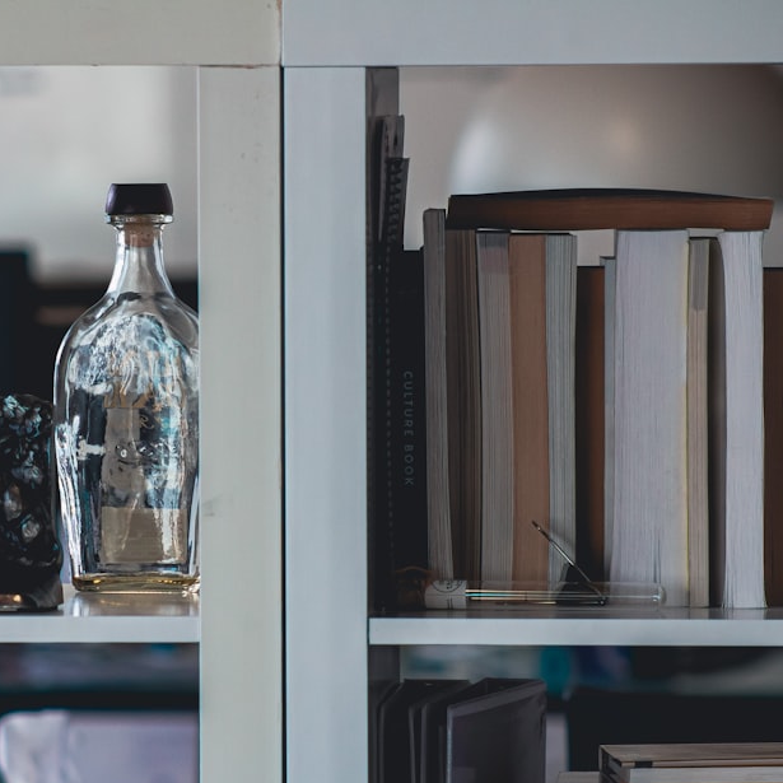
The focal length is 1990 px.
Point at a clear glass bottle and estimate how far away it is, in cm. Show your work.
Position in the image: (130, 416)
Opposite edges: (126, 588), (138, 183)
Size in pixels = sqrt((138 - 126)^2 + (588 - 183)^2) = 405 px
Real size ≈ 25.9 cm
Distance = focal length * real size / size in pixels = 1990 * 25.9 / 405 = 127.3 cm
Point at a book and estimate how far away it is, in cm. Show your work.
Position in the image: (394, 380)
Opposite edges: (386, 116), (397, 609)
Size in pixels = sqrt((397 - 386)^2 + (609 - 116)^2) = 493 px
Real size ≈ 30.2 cm
Distance = focal length * real size / size in pixels = 1990 * 30.2 / 493 = 121.9 cm
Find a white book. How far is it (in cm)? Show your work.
Position in the image: (649, 411)
Opposite edges: (649, 231), (667, 602)
Size in pixels = sqrt((667 - 649)^2 + (602 - 231)^2) = 371 px
Real size ≈ 22.6 cm
Distance = focal length * real size / size in pixels = 1990 * 22.6 / 371 = 121.2 cm
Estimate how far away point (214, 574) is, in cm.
114.4
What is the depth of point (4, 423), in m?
1.229
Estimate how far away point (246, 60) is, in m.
1.137
